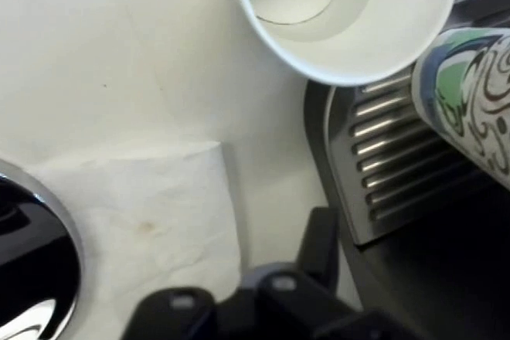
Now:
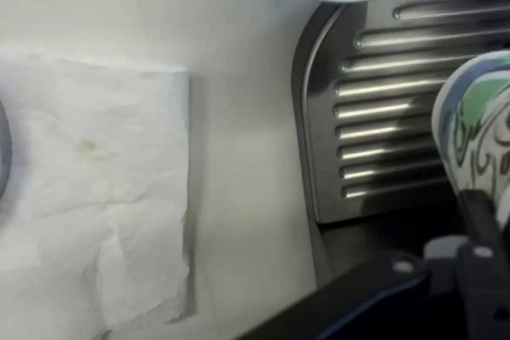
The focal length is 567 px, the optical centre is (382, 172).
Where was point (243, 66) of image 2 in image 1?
[263, 126]
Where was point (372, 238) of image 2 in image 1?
[399, 247]
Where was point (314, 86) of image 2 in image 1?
[333, 132]
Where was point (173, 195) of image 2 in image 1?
[227, 250]
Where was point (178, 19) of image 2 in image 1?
[202, 101]
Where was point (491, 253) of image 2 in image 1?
on the gripper
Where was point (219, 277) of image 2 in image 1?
hidden
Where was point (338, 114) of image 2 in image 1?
[357, 152]
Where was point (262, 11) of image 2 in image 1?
[268, 75]
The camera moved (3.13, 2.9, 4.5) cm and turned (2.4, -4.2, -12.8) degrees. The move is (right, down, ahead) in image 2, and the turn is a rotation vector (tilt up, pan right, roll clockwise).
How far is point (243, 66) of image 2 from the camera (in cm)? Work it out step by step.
In image 1: (263, 126)
Lens distortion: small
Corrected for the turn = (263, 126) rotated by (-2.4, 4.2, 12.8) degrees = (316, 130)
Shift in x = 316 - 243 = 73 px
Pixels from centre = 316 - 382 = -66 px
Depth = (focal length * move right - pixels from centre * move ahead) / shift = (567 * 3.13 - (-66) * 4.5) / 73 = (1774.71 - (-297)) / 73 = 2071.71 / 73 = 28.4 cm
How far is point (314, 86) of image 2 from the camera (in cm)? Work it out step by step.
In image 1: (333, 132)
Lens distortion: small
Corrected for the turn = (333, 132) rotated by (-2.4, 4.2, 12.8) degrees = (382, 151)
Shift in x = 382 - 314 = 68 px
Pixels from centre = 382 - 382 = 0 px
Depth = (focal length * move right - pixels from centre * move ahead) / shift = (567 * 3.13 - 0 * 4.5) / 68 = (1774.71 - 0) / 68 = 1774.71 / 68 = 26.1 cm
